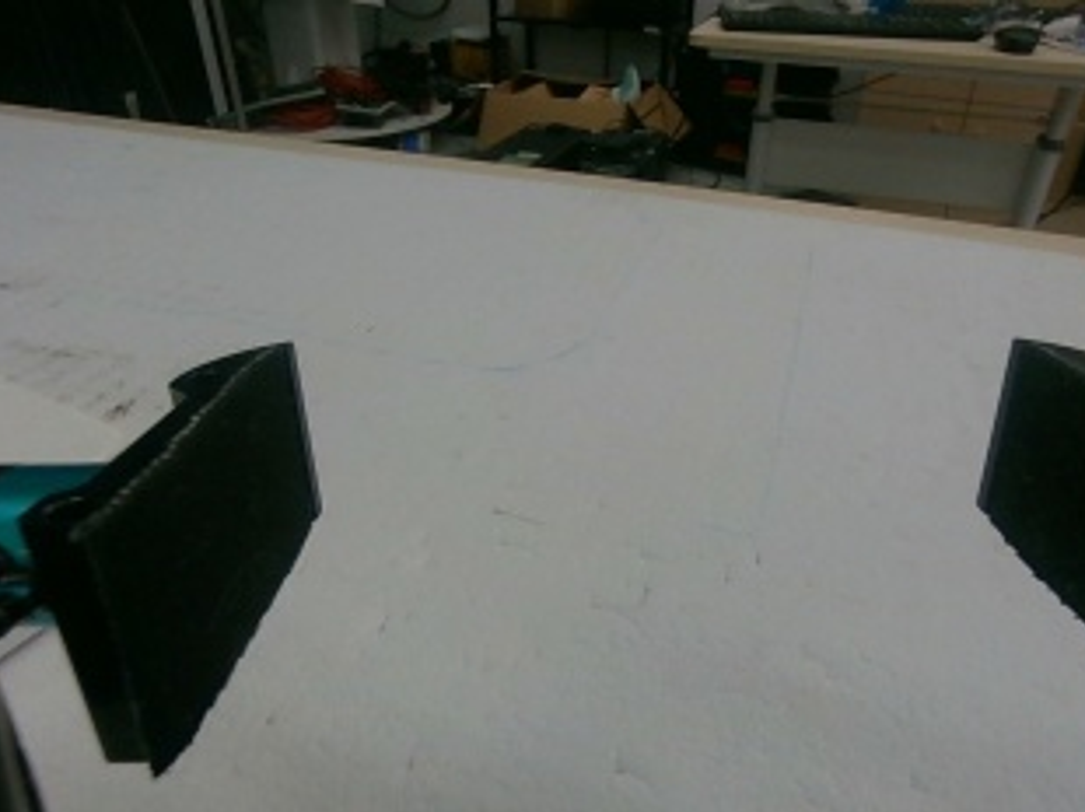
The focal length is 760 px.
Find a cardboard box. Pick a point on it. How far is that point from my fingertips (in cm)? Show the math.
Where the fingertips would meet: at (647, 463), depth ~ 11.2 cm
Cardboard box: at (533, 99), depth ~ 240.2 cm
Ahead = object depth - fingertip depth = 240.2 - 11.2 = 229.0 cm
Right of the fingertips ~ -17.8 cm
Down from the fingertips ~ -101.6 cm
Distance = sqrt(ahead**2 + right**2 + down**2) = sqrt(229.0**2 + (-17.8)**2 + (-101.6)**2) = 251.2 cm
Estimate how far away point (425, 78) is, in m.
2.599
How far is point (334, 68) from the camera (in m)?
2.291
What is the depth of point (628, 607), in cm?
17.0
